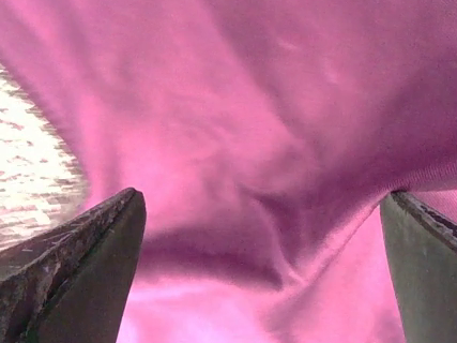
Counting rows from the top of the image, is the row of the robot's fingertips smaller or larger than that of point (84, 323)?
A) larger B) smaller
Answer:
B
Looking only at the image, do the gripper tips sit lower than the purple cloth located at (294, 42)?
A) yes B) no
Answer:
A
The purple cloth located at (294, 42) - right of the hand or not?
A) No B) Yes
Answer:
B
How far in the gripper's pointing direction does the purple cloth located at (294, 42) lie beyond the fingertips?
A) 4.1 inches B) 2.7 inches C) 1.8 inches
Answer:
C
